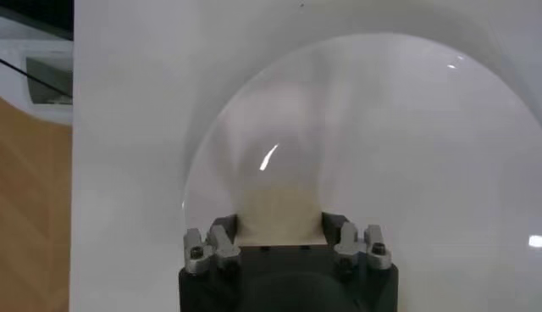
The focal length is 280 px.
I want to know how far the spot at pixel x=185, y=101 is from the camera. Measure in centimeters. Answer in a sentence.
The camera depth at the spot at pixel x=185, y=101 is 25.0 cm.
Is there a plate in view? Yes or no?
yes
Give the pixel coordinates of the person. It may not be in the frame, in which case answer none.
none
